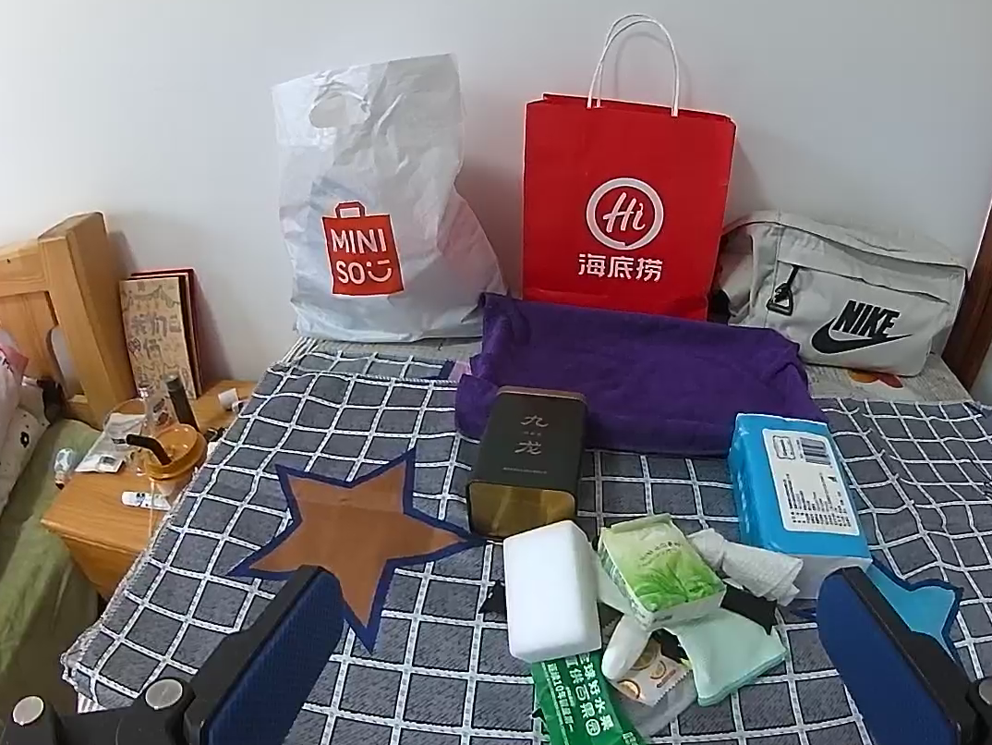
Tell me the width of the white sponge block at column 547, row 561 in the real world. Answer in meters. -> 0.055 m
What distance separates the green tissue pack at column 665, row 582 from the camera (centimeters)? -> 31.1 cm
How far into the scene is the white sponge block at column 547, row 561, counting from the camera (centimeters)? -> 33.7 cm
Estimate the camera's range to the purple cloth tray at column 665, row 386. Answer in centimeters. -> 60.6 cm
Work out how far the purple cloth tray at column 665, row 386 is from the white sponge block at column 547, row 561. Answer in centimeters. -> 31.3 cm
